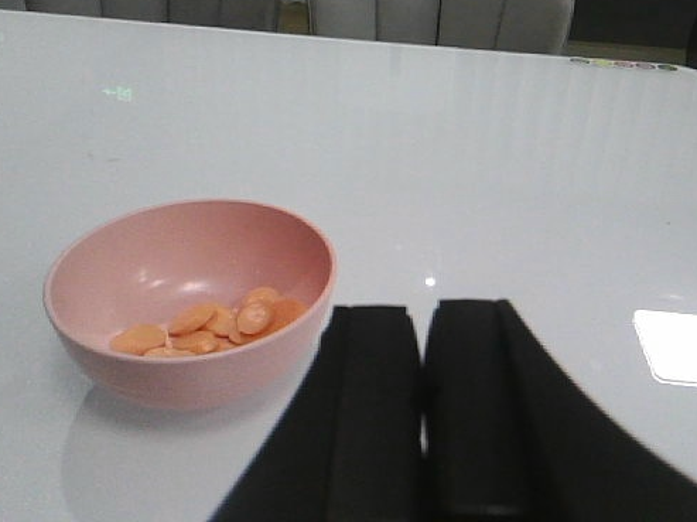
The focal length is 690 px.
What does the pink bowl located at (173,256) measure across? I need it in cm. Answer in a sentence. The pink bowl located at (173,256) measures 12.3 centimetres across.
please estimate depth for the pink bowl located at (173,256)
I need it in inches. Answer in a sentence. The camera sees the pink bowl located at (173,256) at a depth of 15.3 inches.
